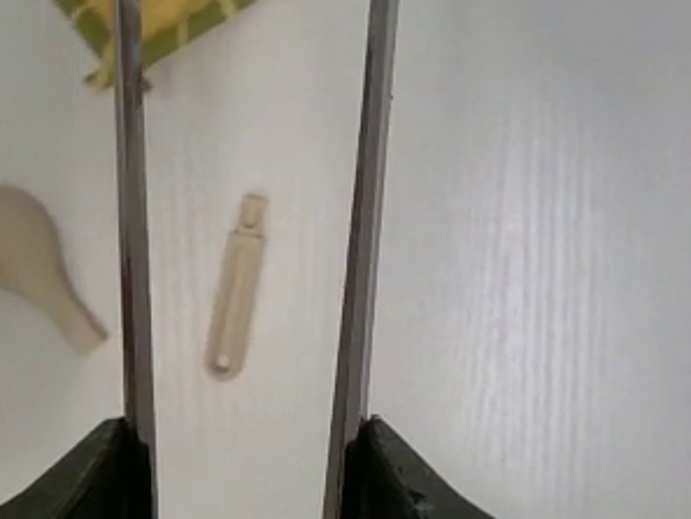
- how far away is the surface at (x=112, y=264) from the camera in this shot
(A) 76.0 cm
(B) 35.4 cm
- (B) 35.4 cm
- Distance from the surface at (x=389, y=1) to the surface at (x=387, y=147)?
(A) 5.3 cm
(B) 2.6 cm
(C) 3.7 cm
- (A) 5.3 cm
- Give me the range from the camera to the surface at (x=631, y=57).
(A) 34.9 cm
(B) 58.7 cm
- (A) 34.9 cm
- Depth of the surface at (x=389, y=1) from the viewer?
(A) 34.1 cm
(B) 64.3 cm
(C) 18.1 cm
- (A) 34.1 cm
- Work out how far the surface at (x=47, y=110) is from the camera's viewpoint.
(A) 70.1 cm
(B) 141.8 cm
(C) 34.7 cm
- (C) 34.7 cm
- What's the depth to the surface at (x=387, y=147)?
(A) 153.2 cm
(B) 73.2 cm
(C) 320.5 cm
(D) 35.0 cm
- (D) 35.0 cm
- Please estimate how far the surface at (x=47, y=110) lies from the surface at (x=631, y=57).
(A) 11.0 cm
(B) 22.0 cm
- (B) 22.0 cm
